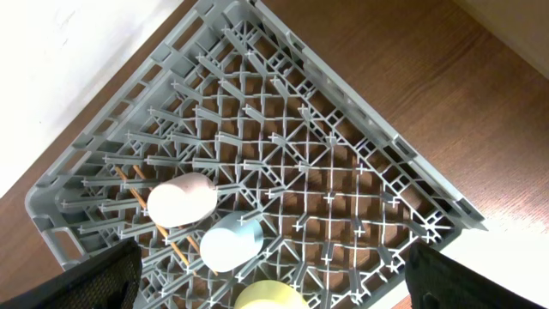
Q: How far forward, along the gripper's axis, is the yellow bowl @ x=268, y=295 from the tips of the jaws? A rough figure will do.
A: 18 cm.
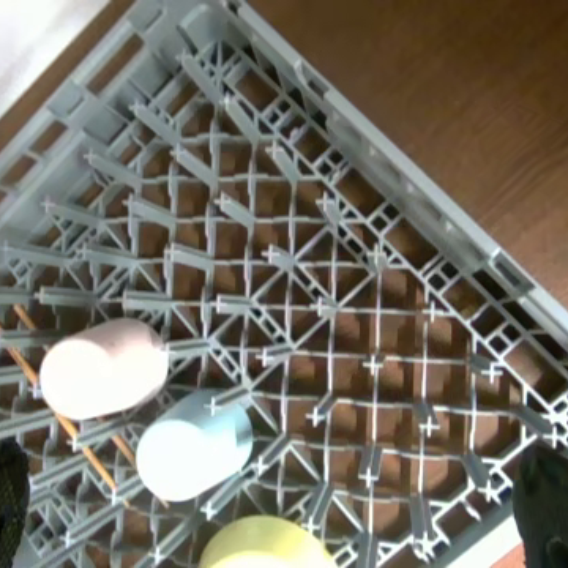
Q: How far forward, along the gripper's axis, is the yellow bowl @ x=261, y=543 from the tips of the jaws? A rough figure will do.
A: 18 cm.
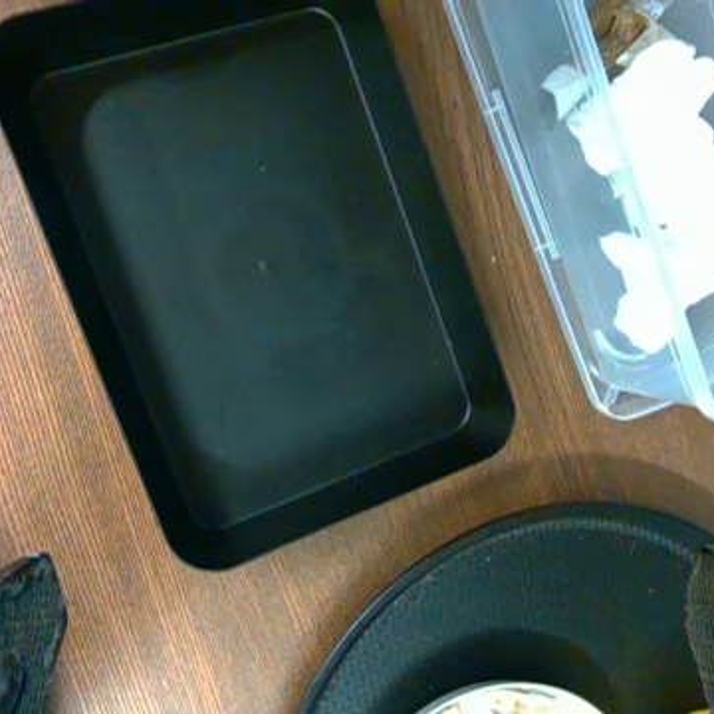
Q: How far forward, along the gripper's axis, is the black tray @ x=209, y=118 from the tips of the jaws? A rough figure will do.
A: 29 cm.
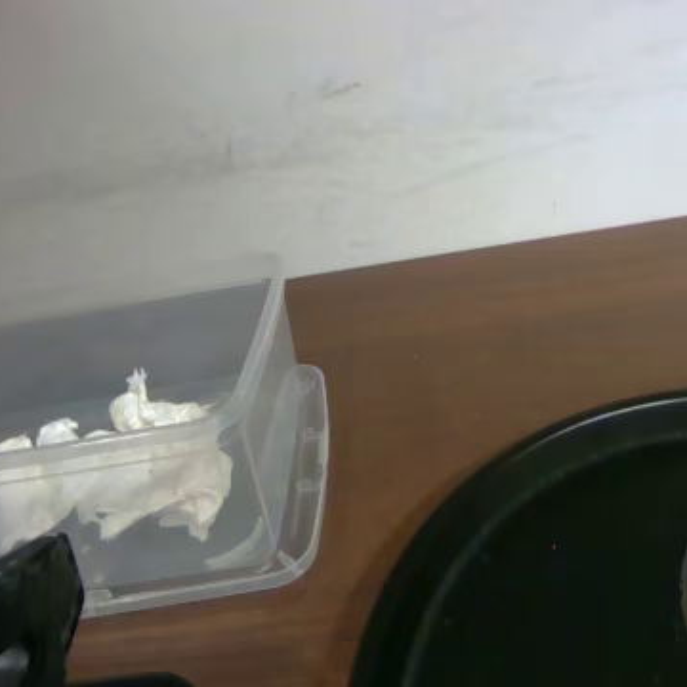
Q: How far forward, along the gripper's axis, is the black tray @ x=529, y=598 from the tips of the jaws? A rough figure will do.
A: 12 cm.
